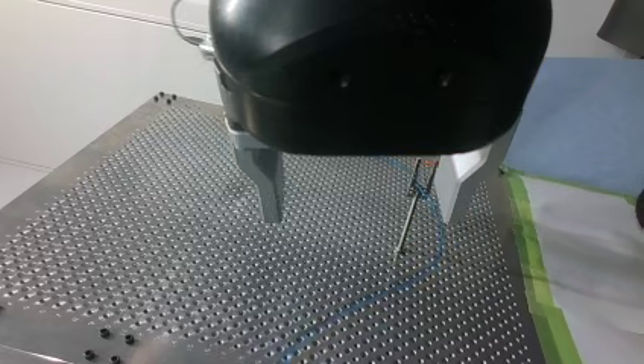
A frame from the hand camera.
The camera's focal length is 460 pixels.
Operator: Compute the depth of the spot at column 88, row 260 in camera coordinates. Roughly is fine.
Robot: about 62 cm
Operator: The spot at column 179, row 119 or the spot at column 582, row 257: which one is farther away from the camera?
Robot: the spot at column 179, row 119
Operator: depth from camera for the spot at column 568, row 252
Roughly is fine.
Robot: about 82 cm
